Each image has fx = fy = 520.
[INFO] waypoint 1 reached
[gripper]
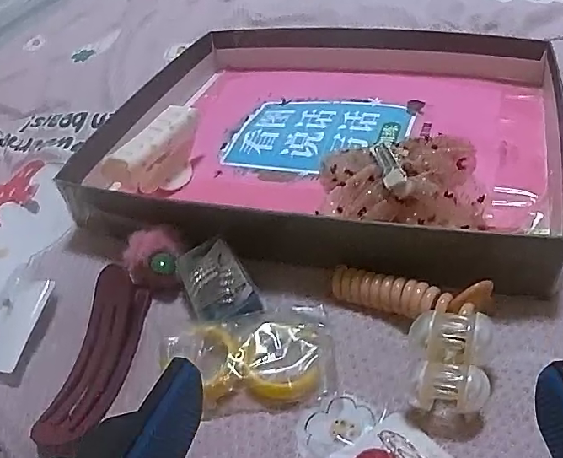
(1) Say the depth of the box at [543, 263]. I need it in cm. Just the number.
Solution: 21.4
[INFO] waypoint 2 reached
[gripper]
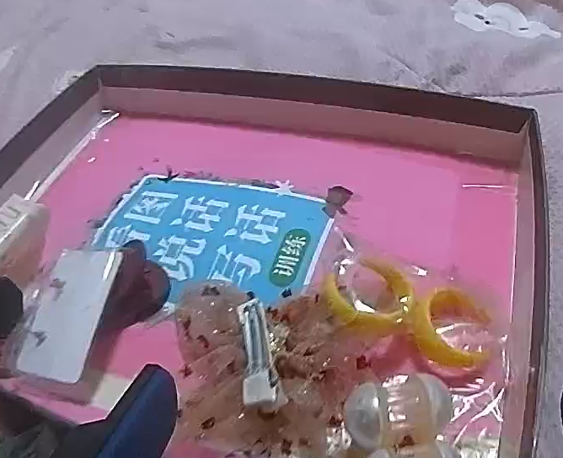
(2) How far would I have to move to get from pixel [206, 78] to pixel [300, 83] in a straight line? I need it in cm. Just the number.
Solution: 6.6
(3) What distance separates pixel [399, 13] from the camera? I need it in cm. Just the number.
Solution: 40.8
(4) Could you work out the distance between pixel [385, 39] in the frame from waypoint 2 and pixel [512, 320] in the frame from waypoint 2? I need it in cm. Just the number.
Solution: 25.4
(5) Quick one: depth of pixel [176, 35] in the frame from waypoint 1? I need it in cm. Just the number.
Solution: 53.9
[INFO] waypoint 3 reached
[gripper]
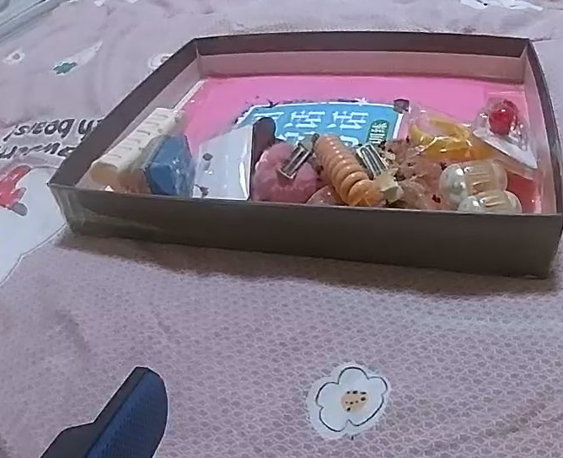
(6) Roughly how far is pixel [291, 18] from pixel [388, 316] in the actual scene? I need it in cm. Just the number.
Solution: 40.5
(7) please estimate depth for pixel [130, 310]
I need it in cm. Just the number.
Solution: 26.4
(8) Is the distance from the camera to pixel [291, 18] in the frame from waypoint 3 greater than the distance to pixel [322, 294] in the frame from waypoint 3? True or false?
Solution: true
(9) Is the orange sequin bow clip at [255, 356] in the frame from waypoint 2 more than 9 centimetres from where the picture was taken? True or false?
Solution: true
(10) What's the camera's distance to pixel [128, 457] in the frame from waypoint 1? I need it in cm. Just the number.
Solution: 8.3
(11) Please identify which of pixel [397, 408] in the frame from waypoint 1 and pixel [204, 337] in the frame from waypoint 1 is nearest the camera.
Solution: pixel [397, 408] in the frame from waypoint 1
